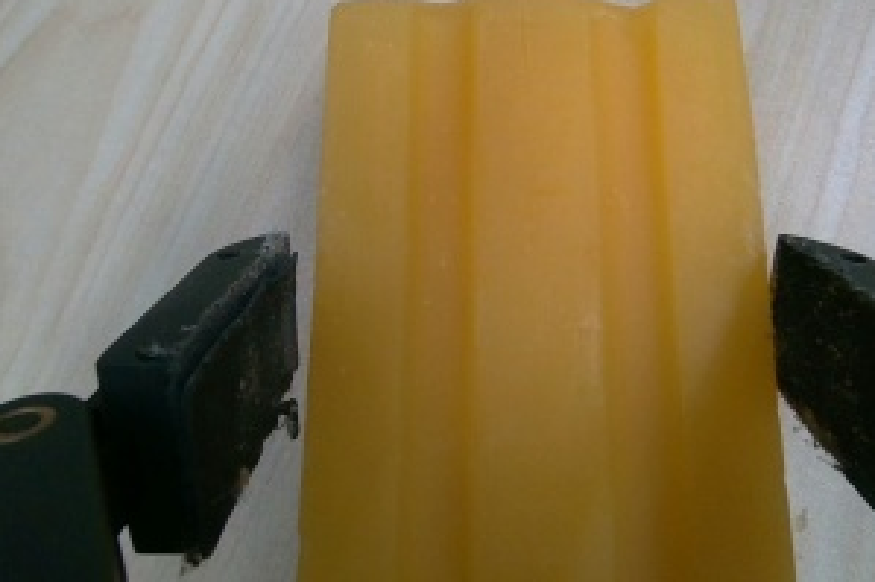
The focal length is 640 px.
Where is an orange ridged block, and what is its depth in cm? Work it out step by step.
Pixel: (545, 428)
Edge pixels: (317, 288), (765, 288)
Size in pixels = 765 - 317 = 448 px
Real size: about 6.9 cm
Distance = focal length * real size / size in pixels = 640 * 6.9 / 448 = 9.9 cm
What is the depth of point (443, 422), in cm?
9.5
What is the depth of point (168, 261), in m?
0.134
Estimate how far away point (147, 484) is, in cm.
6.6
